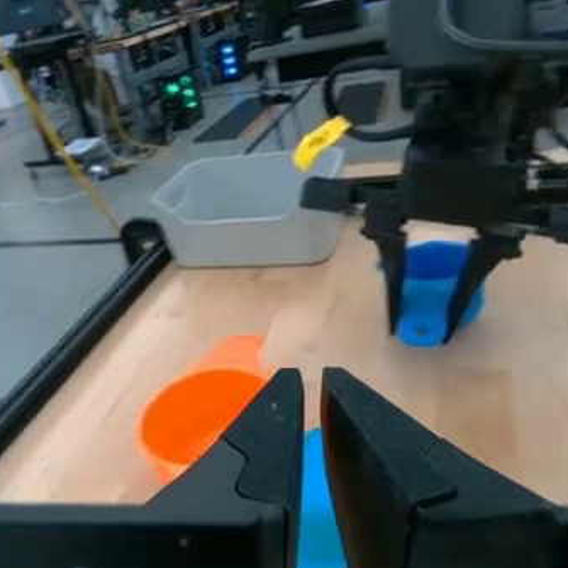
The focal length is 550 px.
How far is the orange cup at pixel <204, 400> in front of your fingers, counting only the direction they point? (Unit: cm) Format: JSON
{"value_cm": 20.9}
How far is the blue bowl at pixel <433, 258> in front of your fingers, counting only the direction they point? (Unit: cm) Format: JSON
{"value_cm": 28.4}
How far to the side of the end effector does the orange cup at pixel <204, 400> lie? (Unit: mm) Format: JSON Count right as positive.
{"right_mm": -45}
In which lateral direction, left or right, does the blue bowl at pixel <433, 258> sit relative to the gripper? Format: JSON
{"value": "right"}
